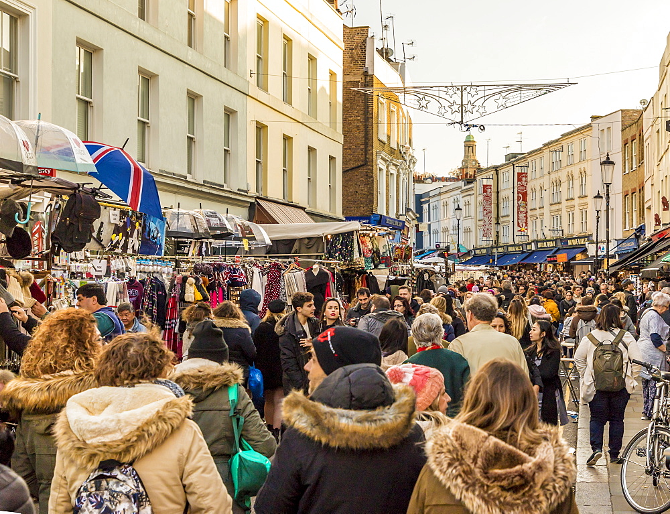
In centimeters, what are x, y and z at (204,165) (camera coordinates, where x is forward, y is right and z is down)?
(1928, -315, -219)

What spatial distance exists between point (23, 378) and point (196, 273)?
8.33m

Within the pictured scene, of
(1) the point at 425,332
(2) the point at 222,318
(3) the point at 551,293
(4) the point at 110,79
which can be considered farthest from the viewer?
(3) the point at 551,293

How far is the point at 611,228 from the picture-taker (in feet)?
186

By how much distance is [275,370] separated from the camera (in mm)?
9102

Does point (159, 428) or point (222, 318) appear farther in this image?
point (222, 318)

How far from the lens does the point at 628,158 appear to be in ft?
168

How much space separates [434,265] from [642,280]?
8.61 meters

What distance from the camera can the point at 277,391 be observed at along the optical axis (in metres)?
9.14

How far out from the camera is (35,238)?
8633mm

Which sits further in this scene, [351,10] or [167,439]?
[351,10]

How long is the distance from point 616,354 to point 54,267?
6.39 m

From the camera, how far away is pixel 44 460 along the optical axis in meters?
4.36

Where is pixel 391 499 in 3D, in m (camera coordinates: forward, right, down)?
(3.27, 0.23, 0.99)

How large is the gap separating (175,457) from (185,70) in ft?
52.4

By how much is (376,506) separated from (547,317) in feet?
27.6

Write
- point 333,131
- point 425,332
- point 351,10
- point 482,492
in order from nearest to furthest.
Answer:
point 482,492 < point 425,332 < point 333,131 < point 351,10

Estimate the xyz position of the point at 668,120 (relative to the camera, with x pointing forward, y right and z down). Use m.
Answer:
(30.31, 12.59, -5.16)

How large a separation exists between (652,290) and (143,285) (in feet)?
54.8

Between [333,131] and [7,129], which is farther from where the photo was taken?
[333,131]

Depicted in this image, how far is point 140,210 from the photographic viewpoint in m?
9.33

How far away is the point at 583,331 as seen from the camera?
39.5ft

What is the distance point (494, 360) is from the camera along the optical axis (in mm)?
3328
